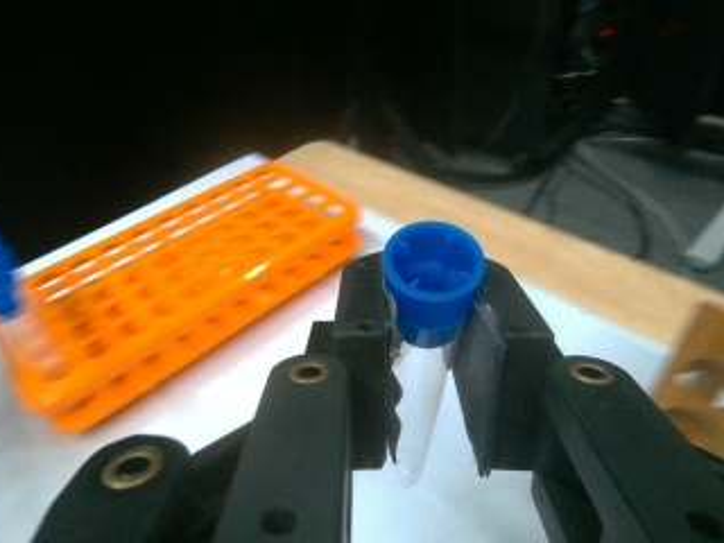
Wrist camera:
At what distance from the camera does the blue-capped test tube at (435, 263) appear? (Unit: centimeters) About 7.5 centimeters.
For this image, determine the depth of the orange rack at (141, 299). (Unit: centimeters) Roughly 31.3 centimeters from the viewpoint.
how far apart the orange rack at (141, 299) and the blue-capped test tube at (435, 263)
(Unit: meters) My estimate is 0.285 meters.
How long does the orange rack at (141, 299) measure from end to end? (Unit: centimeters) I'd say 23.8 centimeters.
